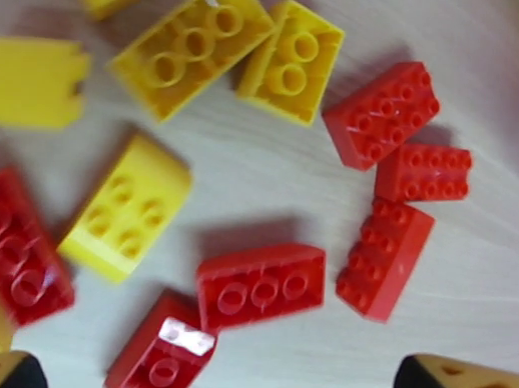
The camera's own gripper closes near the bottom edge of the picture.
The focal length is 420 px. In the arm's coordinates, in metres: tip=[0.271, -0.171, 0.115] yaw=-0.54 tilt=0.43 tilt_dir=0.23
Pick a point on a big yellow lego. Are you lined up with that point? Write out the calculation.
Big yellow lego: at (144, 190)
Going straight down, the gripper lands at: (153, 254)
Error right in the picture ≈ -0.003 m
Error up in the picture ≈ 0.028 m
Picture right, in the arm's axes = (cos(yaw), sin(yaw)) = (cos(-0.54), sin(-0.54)) = (0.858, -0.514)
Picture up, in the arm's axes = (-sin(yaw), cos(yaw)) = (0.514, 0.858)
Move = error right × picture right + error up × picture up = -0.003 × (0.858, -0.514) + 0.028 × (0.514, 0.858) = (0.012, 0.026) m
Goal = tip + move = (0.271, -0.171) + (0.012, 0.026) = (0.283, -0.145) m
Length of the move = √(0.012² + 0.026²) = 0.029 m
Lined up (within 0.02 m)? 0.029 ≥ 0.02, so no
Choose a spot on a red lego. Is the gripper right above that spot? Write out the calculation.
Red lego: at (390, 109)
Going straight down, the gripper lands at: (153, 254)
Error right in the picture ≈ 0.116 m
Error up in the picture ≈ 0.061 m
Picture right, in the arm's axes = (cos(yaw), sin(yaw)) = (cos(-0.54), sin(-0.54)) = (0.858, -0.514)
Picture up, in the arm's axes = (-sin(yaw), cos(yaw)) = (0.514, 0.858)
Move = error right × picture right + error up × picture up = 0.116 × (0.858, -0.514) + 0.061 × (0.514, 0.858) = (0.131, -0.007) m
Goal = tip + move = (0.271, -0.171) + (0.131, -0.007) = (0.402, -0.178) m
Length of the move = √(0.131² + (-0.007)²) = 0.131 m
Lined up (within 0.02 m)? 0.131 ≥ 0.02, so no
